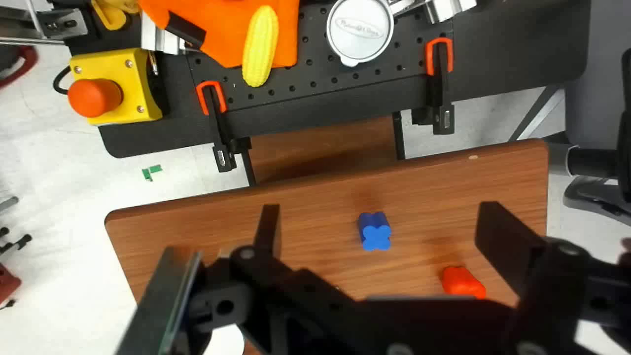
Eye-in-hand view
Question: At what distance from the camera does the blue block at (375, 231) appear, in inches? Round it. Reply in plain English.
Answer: Looking through the camera, the blue block at (375, 231) is about 18 inches away.

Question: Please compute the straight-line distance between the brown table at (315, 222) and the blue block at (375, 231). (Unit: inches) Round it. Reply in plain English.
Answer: The blue block at (375, 231) lies at a distance from the brown table at (315, 222) of about 3 inches.

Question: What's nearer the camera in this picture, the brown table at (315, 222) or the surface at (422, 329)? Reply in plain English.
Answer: Checking the brown table at (315, 222) against the surface at (422, 329), the one with less depth is the surface at (422, 329).

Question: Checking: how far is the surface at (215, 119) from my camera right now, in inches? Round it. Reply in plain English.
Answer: Along the camera's viewing axis, the surface at (215, 119) is 18 inches out.

